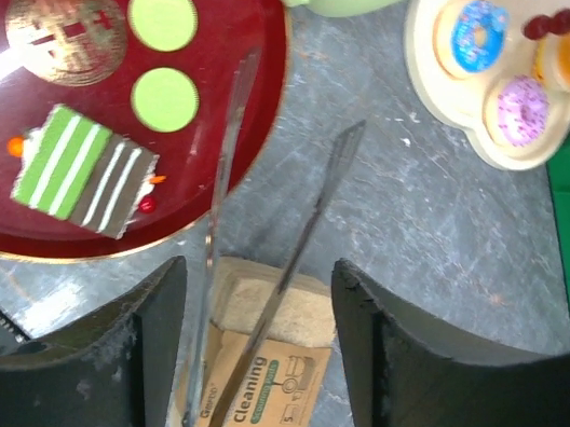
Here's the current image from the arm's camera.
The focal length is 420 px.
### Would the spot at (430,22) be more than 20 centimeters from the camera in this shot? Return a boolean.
True

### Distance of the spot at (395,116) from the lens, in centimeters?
40.3 centimeters

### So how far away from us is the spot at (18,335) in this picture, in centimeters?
28.4 centimeters

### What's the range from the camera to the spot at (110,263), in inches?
12.0 inches

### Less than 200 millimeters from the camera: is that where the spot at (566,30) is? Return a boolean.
False

